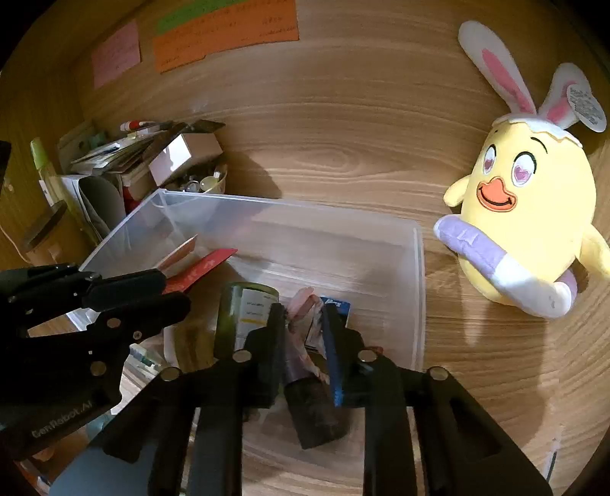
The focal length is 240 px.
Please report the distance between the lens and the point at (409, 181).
260 mm.
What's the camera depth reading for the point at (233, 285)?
148 mm.
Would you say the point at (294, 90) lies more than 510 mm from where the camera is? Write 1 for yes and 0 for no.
0
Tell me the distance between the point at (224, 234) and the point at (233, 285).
94 mm.
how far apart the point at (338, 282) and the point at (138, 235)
206 mm.
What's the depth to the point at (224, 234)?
227 mm.
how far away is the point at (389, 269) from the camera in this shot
189 mm.
